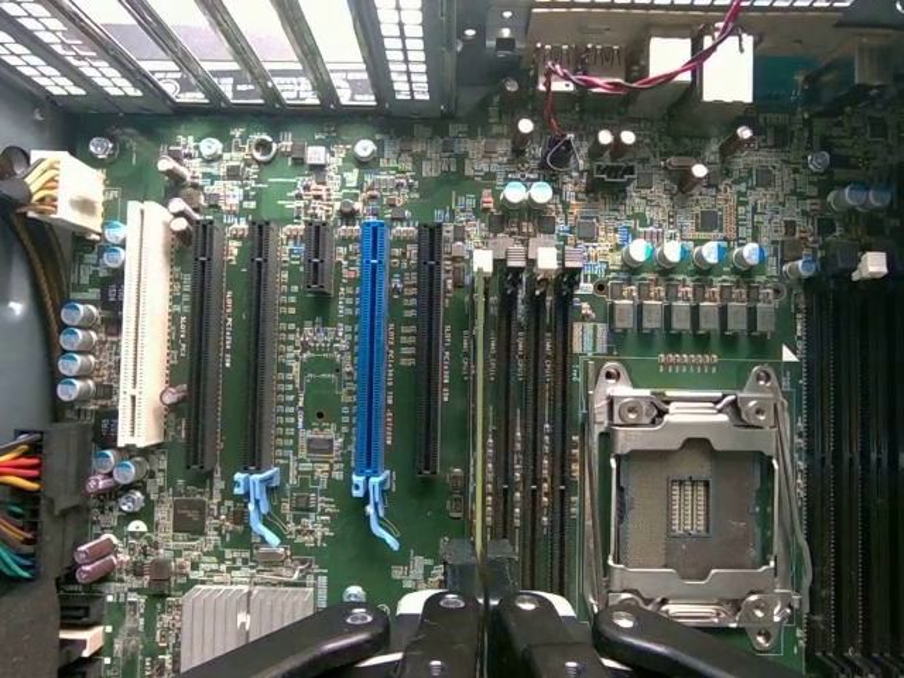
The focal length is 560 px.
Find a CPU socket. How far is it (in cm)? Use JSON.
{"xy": [692, 489], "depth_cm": 20.3}
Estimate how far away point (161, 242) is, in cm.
20.2
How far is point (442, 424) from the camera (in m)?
0.207
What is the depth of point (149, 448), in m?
0.207
